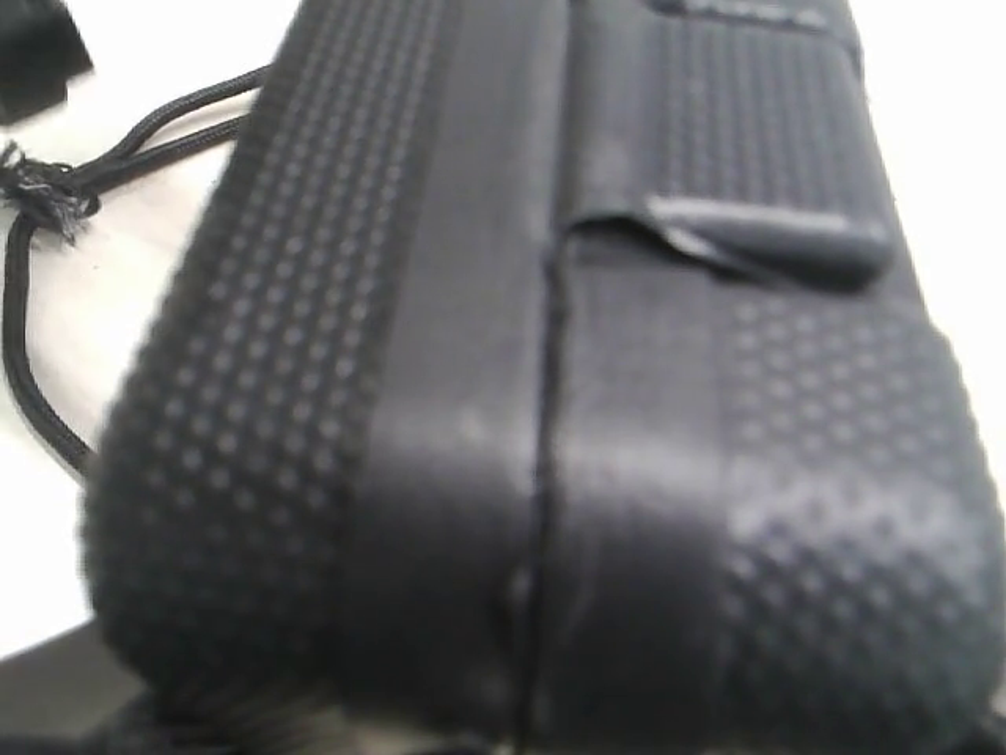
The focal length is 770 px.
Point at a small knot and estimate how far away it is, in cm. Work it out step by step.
Pixel: (40, 189)
Edges: (28, 215), (60, 164)
Apparent span = √((60 − 28)² + (215 − 164)²) = 60 px
Actual span ≈ 2.2 cm
Distance from the camera = focal length × actual span / apparent span = 770 × 2.2 / 60 = 28.2 cm
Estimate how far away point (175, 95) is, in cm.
31.1
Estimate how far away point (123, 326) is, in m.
0.250
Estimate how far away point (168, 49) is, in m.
0.324
